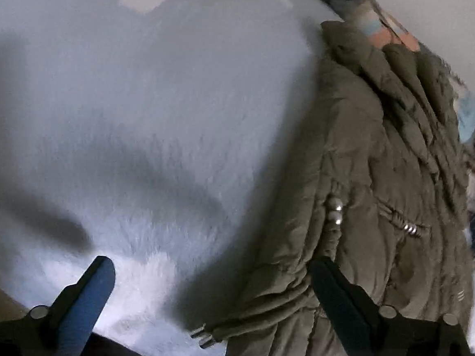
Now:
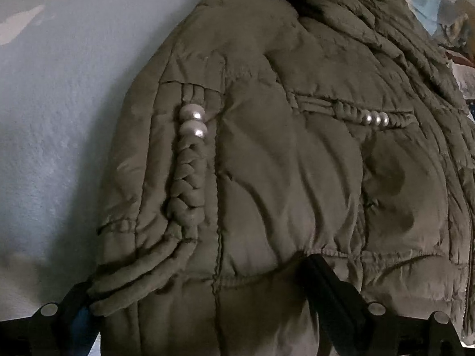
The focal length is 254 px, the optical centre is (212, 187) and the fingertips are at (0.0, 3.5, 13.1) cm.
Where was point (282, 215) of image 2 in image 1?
[362, 282]
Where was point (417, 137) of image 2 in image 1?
[427, 247]
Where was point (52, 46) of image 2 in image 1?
[205, 53]
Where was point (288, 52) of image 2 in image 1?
[379, 162]
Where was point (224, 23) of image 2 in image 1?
[353, 126]
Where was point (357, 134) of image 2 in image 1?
[397, 235]
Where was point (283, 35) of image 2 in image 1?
[378, 144]
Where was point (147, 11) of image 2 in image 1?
[279, 57]
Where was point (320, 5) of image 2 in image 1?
[402, 117]
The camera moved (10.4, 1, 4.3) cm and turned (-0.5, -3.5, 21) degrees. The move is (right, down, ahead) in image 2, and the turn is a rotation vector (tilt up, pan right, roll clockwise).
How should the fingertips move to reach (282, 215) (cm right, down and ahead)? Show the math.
In image 1: (362, 282)
Lens distortion: too large to triangulate
Depth: about 10.0 cm
Right of the camera = (x - centre x) * depth / focal length = (282 - 212) * 10.0 / 254 = 2.8 cm
Down from the camera = (y - centre y) * depth / focal length = (215 - 187) * 10.0 / 254 = 1.1 cm
Offset = (right, down, depth) - fingertips = (2.8, 1.1, 10.0) - (0.0, 3.5, 13.1) = (2.8, -2.4, -3.1) cm
Is that point where the fingertips would close? no
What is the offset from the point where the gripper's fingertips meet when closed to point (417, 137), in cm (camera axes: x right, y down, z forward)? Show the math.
In image 1: (427, 247)
Lens distortion: too large to triangulate
Depth: about 14.4 cm
Right of the camera: about 15.8 cm
Down from the camera: about -3.9 cm
Offset = (right, down, depth) - fingertips = (15.8, -3.9, 14.4) - (0.0, 3.5, 13.1) = (15.8, -7.4, 1.3) cm
Is that point where the fingertips would close? no
